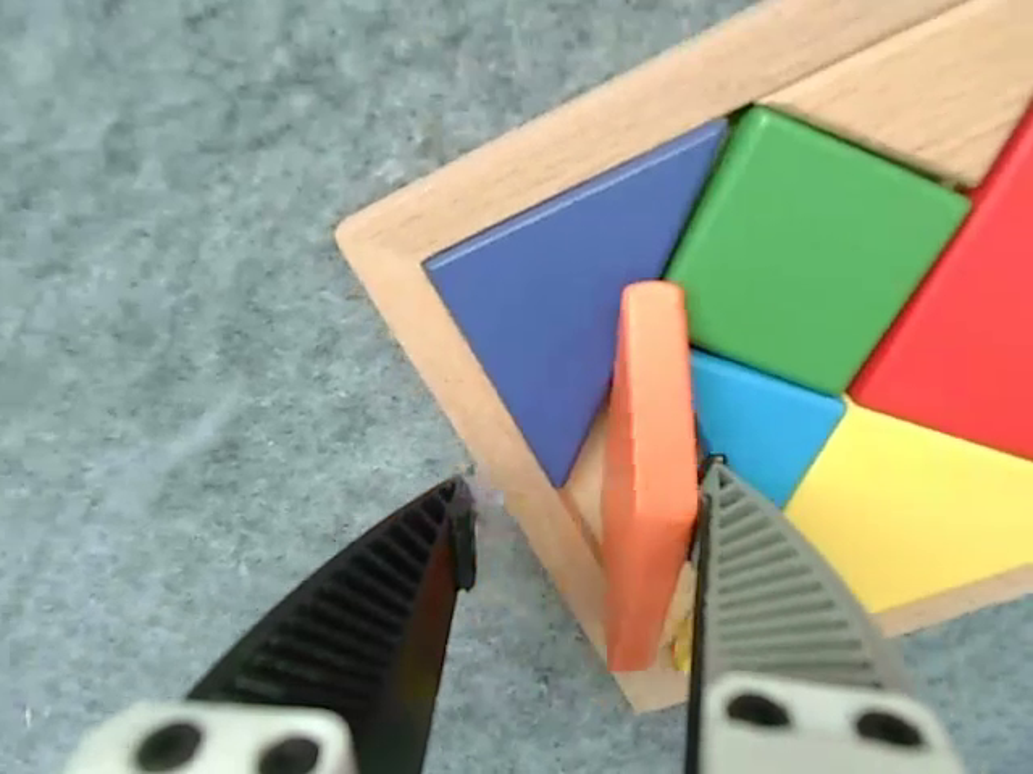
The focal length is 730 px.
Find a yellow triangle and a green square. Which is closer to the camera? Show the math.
Yellow triangle: pixel (920, 511), depth ≈ 13.2 cm
Green square: pixel (812, 237), depth ≈ 10.7 cm
Depths: 10.7 < 13.2
Closer: green square
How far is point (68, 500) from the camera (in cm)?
14.2
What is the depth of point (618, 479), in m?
0.118
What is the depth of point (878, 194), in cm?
10.4
